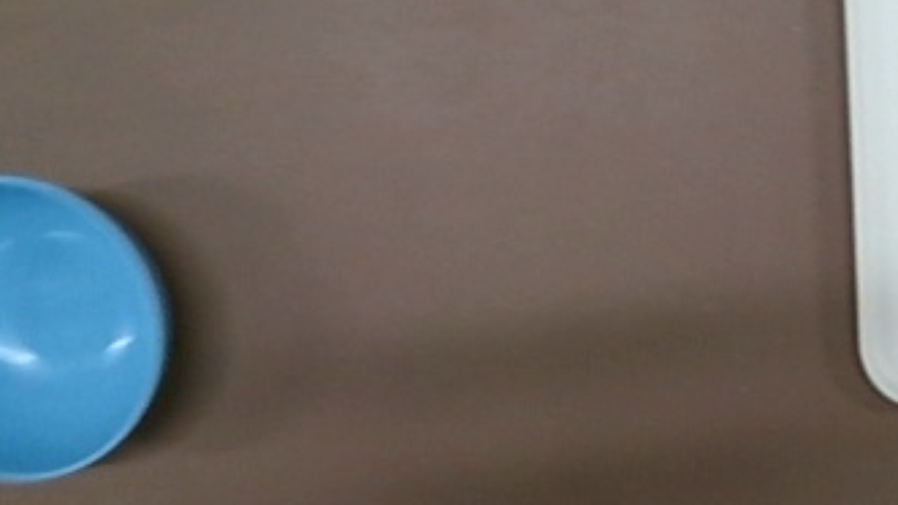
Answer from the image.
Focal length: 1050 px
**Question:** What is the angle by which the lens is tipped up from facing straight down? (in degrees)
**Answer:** 8

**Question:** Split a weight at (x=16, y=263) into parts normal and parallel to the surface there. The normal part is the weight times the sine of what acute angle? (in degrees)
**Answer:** 71

